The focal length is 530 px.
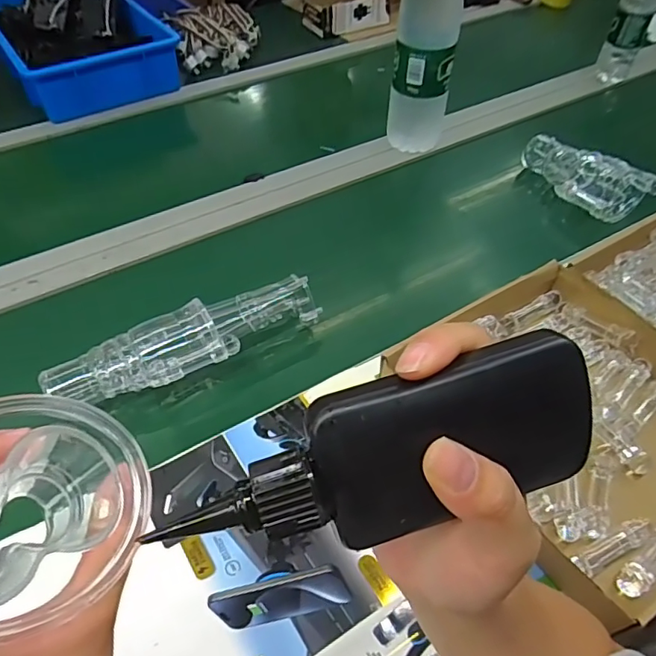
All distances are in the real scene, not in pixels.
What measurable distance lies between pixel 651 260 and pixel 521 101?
2.210ft

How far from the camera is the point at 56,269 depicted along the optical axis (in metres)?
0.693

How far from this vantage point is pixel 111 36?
1076 mm

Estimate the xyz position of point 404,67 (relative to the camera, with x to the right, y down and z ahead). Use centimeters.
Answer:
(11.3, -38.5, 81.8)

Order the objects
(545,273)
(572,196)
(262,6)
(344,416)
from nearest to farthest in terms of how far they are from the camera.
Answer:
(344,416)
(545,273)
(572,196)
(262,6)

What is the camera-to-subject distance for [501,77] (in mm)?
1757

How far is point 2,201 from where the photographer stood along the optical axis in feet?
4.635

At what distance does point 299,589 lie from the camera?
43.5 centimetres

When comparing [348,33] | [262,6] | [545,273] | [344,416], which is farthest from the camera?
[262,6]

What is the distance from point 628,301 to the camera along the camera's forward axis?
610 mm

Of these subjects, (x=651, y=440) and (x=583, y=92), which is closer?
(x=651, y=440)

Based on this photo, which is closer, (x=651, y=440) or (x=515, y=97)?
(x=651, y=440)

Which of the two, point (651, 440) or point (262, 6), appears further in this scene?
point (262, 6)

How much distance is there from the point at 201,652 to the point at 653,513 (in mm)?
468

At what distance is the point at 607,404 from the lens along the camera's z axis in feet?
1.772

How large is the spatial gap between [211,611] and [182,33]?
110.7 centimetres

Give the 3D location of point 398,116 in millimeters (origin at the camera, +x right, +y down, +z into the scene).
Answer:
(114, -337, 880)

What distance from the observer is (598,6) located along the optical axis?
1.516 meters

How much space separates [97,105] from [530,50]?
1338mm

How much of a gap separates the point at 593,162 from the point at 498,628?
751 millimetres

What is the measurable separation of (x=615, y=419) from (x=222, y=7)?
1.189 m

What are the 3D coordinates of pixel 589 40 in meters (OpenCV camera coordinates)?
(0.744, -0.812, 1.574)

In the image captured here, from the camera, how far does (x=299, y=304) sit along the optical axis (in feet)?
2.050
